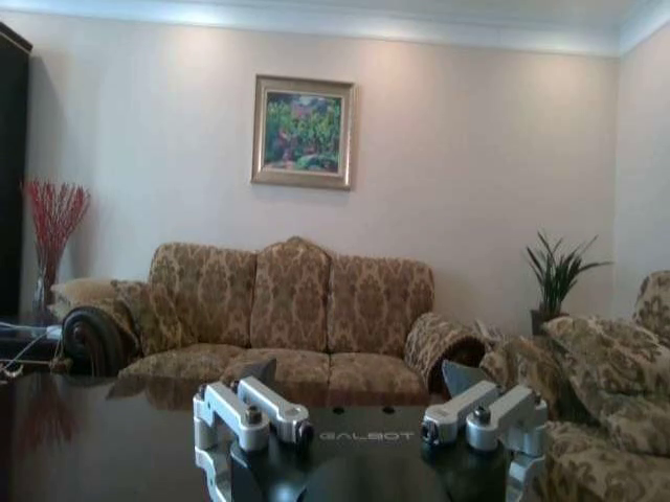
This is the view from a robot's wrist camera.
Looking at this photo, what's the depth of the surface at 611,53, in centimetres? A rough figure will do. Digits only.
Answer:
286
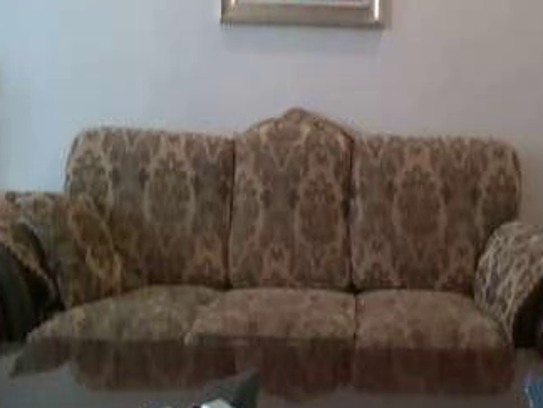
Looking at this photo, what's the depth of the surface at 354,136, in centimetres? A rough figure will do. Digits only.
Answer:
248
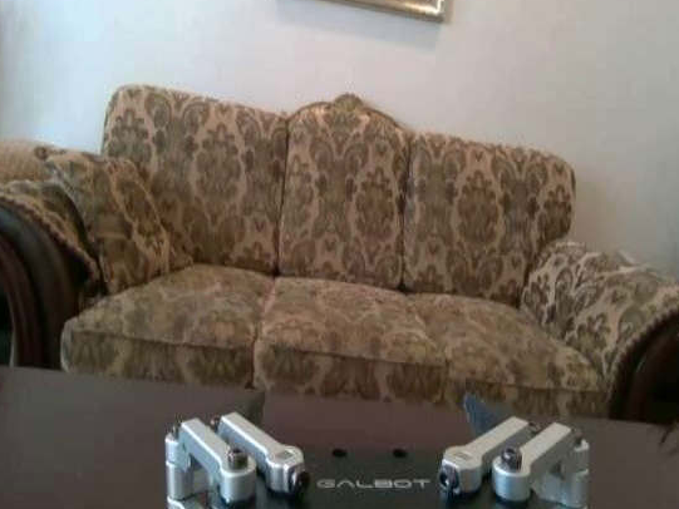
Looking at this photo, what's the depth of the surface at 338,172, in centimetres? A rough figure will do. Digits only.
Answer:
173
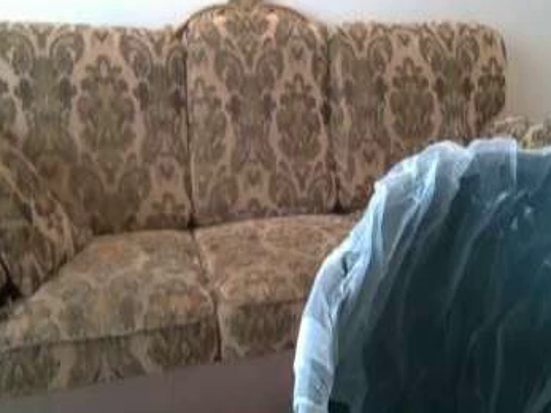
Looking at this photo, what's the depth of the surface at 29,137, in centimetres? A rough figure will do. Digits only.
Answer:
163
